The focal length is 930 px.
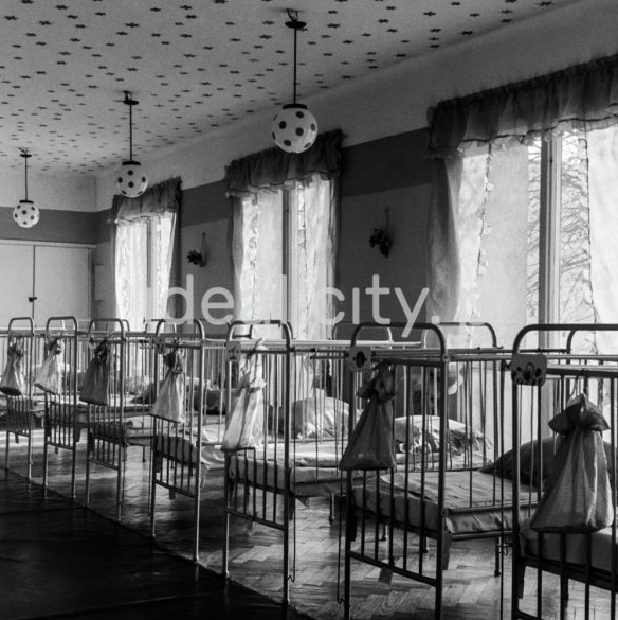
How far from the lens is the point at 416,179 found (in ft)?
20.3

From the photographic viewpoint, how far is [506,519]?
3.49 metres

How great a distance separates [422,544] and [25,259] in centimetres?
836

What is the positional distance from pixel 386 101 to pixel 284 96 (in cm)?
111

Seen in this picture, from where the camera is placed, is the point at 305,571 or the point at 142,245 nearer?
the point at 305,571

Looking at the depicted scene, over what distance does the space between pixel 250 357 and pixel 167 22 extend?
2.37 meters

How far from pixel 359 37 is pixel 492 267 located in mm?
1635

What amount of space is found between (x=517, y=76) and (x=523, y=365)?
9.99ft

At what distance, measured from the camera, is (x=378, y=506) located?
11.5ft

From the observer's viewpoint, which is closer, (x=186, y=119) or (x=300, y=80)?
(x=300, y=80)

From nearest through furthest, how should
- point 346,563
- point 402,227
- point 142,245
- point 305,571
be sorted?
point 346,563 < point 305,571 < point 402,227 < point 142,245

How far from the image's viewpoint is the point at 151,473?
4.80m

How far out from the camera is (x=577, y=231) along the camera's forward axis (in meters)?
5.20

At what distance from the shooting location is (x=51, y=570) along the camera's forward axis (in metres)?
4.16

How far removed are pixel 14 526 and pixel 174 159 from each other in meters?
5.09

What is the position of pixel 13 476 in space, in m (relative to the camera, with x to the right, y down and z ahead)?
(-2.08, 1.17, 6.58)

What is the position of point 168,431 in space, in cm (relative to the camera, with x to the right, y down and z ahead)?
(-75, 65, 498)

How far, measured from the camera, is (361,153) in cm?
669

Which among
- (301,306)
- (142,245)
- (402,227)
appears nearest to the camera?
(402,227)

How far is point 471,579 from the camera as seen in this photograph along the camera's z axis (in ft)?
13.5

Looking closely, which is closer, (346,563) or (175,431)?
(346,563)

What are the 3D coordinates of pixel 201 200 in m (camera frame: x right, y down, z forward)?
(-1.02, -1.04, 8.84)

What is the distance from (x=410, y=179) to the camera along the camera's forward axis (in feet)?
20.5
